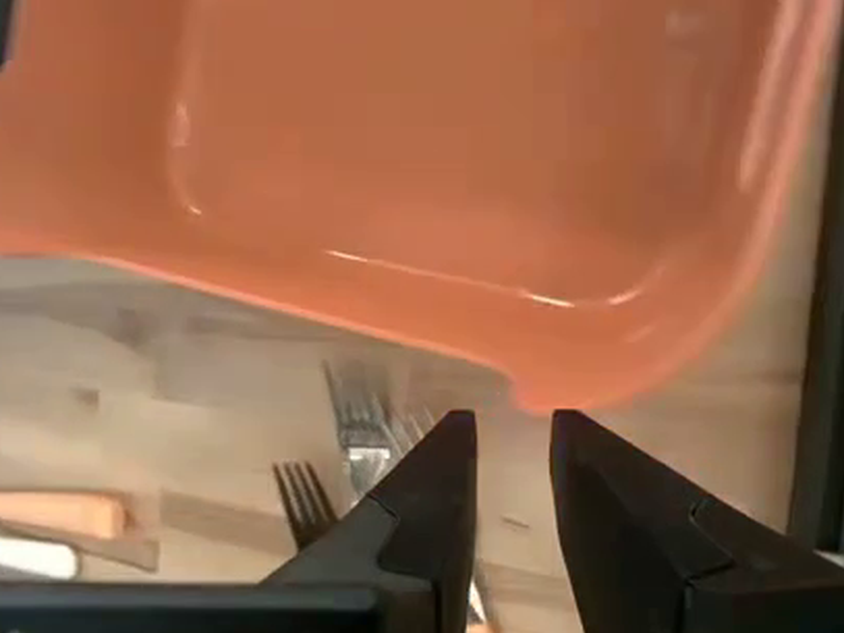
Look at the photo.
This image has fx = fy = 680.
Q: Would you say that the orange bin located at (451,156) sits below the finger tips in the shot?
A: no
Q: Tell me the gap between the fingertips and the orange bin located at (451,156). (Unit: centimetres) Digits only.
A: 17.5
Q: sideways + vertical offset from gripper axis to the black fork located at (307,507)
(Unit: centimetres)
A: left: 8.0; down: 12.1
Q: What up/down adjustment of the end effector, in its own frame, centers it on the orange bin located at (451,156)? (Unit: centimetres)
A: up: 2.7
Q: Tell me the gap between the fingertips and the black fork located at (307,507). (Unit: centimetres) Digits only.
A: 21.3
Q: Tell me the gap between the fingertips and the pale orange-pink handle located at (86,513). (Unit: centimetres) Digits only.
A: 31.3
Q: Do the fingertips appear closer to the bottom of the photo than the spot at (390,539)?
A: no
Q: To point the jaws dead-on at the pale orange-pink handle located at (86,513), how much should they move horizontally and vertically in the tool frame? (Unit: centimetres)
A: left: 20.1; down: 14.8
